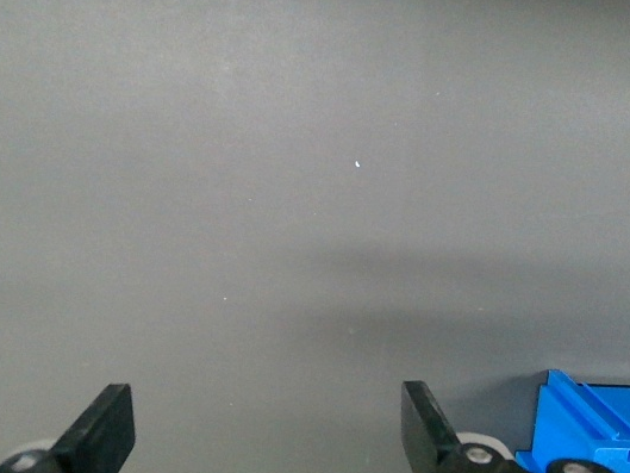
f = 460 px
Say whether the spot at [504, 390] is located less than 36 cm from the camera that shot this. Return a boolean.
False
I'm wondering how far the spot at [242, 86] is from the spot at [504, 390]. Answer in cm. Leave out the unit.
48.2
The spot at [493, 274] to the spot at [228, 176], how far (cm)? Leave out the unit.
33.1
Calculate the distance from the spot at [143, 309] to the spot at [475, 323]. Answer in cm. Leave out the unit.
40.6
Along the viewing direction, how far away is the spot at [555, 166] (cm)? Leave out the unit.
52.4
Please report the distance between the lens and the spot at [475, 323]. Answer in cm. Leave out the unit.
56.2
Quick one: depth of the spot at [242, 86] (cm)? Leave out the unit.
50.7
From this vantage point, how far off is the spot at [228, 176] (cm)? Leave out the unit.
52.8
